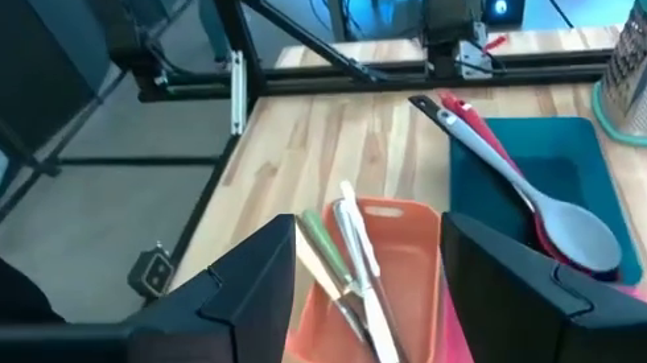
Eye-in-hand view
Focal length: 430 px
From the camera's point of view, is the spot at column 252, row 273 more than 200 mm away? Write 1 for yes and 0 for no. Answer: 0
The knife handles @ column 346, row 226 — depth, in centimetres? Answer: It's 51.3 cm away.
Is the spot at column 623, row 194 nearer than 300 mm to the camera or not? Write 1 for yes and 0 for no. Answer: 0
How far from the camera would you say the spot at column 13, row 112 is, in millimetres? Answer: I'd estimate 2185 mm.
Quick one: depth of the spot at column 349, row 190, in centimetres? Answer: Approximately 52.3 cm.
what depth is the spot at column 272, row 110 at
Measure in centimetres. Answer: Depth: 83.4 cm.
